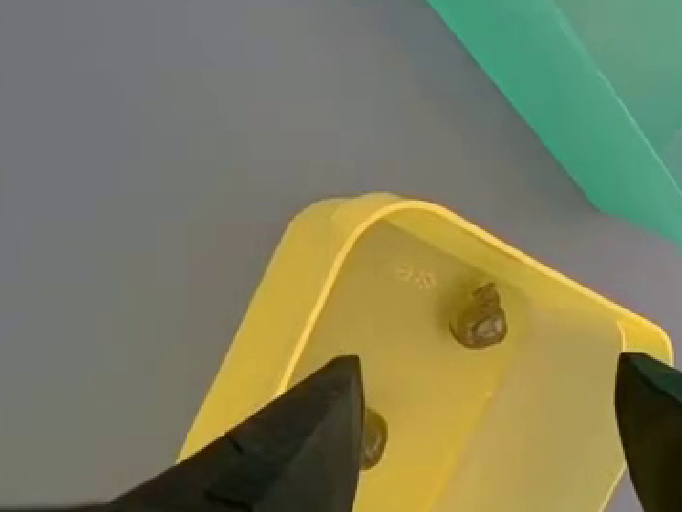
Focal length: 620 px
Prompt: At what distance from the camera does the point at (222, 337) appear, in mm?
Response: It's 206 mm away.

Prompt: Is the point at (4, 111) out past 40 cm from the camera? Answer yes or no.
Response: no

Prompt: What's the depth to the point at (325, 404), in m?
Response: Looks like 0.087 m.

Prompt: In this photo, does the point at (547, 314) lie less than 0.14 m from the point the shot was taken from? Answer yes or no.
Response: no

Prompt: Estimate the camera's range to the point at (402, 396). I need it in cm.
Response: The point at (402, 396) sits about 23.3 cm away.

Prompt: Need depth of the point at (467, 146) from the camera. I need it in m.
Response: That's 0.220 m.

